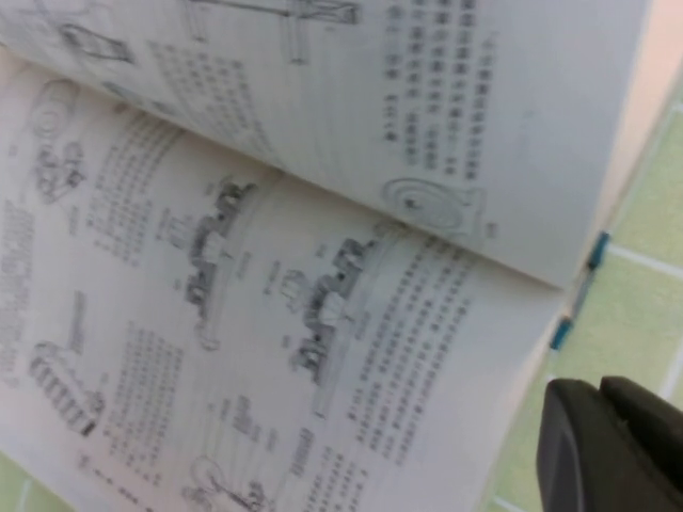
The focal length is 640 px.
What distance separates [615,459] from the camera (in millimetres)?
83

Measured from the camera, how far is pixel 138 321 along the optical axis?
0.905 ft

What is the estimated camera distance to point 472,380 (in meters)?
0.217

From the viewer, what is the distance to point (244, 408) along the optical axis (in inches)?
10.06

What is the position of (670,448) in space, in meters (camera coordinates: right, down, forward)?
(0.044, 0.024, 0.086)

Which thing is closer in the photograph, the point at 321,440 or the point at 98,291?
the point at 321,440

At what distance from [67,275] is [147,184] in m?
0.064

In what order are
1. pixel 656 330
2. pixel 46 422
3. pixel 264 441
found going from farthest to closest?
pixel 46 422, pixel 264 441, pixel 656 330

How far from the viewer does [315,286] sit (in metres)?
0.233

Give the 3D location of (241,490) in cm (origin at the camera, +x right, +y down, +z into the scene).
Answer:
(-3.9, 9.2, 26.4)

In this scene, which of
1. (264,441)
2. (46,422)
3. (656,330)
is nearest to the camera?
(656,330)

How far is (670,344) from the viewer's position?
0.714 ft

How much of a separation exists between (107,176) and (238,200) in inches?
2.77

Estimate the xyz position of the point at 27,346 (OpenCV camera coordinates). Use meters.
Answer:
(-0.149, 0.039, 0.313)

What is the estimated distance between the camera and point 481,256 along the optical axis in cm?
22.7

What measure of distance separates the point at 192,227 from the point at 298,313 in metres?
0.057

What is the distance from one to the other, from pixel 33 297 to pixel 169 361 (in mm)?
86

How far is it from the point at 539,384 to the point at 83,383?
199 mm

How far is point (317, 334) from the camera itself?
0.765 feet

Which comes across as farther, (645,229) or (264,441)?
(264,441)

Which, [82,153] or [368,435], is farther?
[82,153]

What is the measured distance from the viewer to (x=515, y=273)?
0.728 feet

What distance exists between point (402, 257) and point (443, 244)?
0.015m
